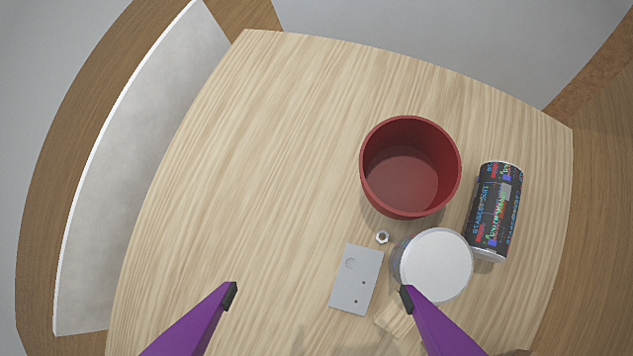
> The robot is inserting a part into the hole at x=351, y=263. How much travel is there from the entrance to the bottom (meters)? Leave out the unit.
0.004
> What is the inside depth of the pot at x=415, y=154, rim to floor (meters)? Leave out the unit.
0.072
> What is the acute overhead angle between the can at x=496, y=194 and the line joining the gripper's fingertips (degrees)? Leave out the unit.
67
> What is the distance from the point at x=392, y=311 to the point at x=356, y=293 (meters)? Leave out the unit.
0.052
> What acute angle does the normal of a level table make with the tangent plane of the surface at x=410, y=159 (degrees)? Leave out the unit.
90
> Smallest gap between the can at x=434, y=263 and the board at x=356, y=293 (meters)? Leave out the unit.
0.009
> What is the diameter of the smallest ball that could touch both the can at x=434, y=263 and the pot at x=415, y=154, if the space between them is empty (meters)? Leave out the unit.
0.015
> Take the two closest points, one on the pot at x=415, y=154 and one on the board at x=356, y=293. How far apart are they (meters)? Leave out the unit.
0.043
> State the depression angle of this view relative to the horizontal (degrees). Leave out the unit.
71
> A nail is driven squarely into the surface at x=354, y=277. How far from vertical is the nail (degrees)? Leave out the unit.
0
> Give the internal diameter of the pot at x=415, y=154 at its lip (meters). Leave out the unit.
0.110
